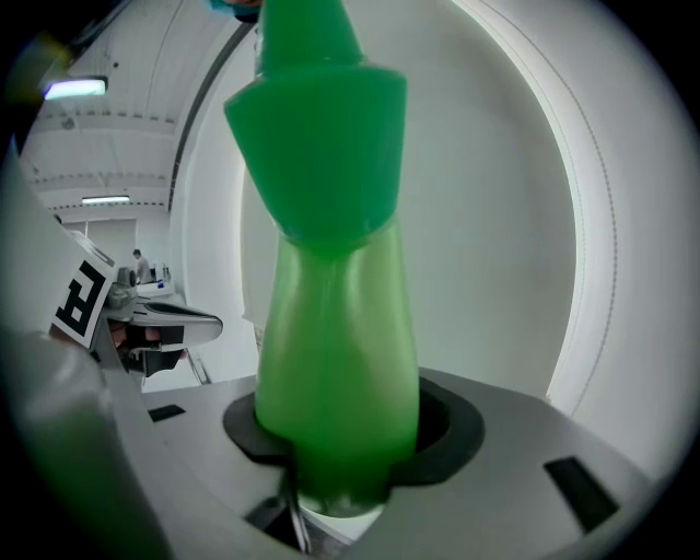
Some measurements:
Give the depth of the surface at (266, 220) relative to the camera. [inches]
approx. 15.4in

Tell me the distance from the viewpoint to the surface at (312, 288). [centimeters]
approx. 6.4cm

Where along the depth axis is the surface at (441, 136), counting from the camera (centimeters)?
approx. 16.4cm

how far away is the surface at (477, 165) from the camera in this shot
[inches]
approx. 5.9in

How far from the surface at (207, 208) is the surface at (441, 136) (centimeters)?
approx. 64.7cm

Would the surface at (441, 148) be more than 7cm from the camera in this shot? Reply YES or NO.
YES

